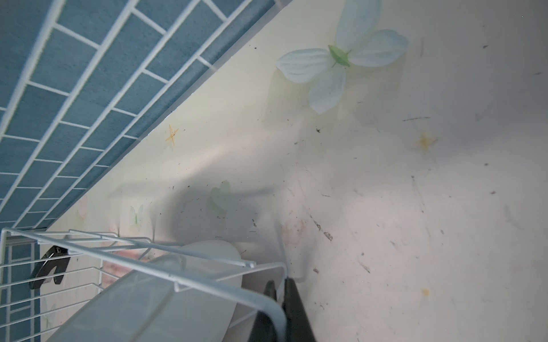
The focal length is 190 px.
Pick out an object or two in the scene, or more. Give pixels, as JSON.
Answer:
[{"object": "plate", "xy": [177, 295]}]

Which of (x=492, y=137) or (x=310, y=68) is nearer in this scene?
(x=492, y=137)

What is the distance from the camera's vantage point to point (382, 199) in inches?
6.13

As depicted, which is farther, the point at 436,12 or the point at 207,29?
the point at 207,29

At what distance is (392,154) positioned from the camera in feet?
0.507

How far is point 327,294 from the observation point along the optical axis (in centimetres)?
17.0

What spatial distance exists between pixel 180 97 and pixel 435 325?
383 millimetres

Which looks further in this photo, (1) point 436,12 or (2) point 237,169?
(2) point 237,169

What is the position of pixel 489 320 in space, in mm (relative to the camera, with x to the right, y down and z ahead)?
(134, 84, 122)

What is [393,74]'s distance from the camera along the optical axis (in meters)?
0.158

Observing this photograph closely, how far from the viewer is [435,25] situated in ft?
0.485

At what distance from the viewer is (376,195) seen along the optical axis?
15.8cm

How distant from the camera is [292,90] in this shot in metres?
0.200

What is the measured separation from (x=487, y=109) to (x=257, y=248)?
0.701 ft

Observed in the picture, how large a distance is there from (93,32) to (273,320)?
310mm

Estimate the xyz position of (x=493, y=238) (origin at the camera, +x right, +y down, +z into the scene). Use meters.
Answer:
(0.139, 0.036, 0.124)

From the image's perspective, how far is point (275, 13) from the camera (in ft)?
0.730

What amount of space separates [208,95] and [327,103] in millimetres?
168
